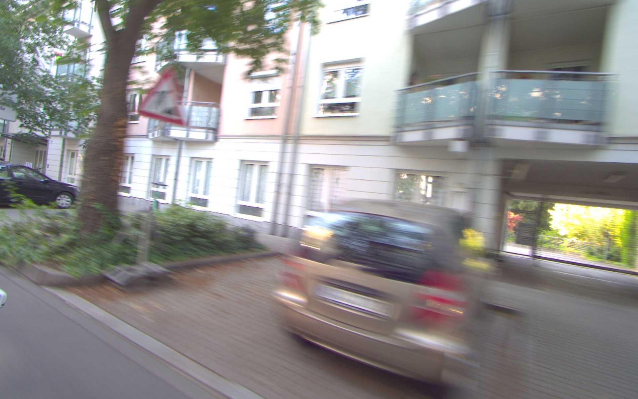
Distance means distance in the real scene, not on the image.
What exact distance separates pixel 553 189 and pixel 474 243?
32.8ft

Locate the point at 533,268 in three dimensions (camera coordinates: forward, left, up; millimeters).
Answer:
(11658, -7569, -2348)

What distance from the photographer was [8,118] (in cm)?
1233

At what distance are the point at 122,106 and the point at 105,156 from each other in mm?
768

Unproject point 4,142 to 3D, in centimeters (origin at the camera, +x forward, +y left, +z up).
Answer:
(2588, 2436, 421)

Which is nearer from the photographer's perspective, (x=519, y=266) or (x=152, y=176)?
(x=519, y=266)

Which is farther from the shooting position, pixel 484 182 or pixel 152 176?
pixel 152 176

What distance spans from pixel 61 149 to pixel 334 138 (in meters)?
19.0

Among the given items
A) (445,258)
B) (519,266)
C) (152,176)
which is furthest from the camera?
(152,176)

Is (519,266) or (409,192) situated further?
(519,266)

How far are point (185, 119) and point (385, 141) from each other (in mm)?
5684

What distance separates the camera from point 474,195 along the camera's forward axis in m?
7.80

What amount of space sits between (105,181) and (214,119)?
317 inches

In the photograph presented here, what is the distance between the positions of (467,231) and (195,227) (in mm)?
5446

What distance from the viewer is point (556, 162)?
723 cm

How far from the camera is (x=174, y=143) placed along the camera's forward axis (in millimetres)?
14189

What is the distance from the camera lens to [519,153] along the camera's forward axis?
740 centimetres

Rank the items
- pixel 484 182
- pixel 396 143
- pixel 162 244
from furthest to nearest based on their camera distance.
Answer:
pixel 396 143
pixel 484 182
pixel 162 244

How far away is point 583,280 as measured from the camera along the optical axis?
33.7 ft

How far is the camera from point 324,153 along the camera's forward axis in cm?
1013

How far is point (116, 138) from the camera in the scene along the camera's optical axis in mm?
5056

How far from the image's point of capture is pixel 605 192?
10.6 meters

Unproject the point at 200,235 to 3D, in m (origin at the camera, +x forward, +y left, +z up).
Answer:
(6.89, 2.46, -0.73)
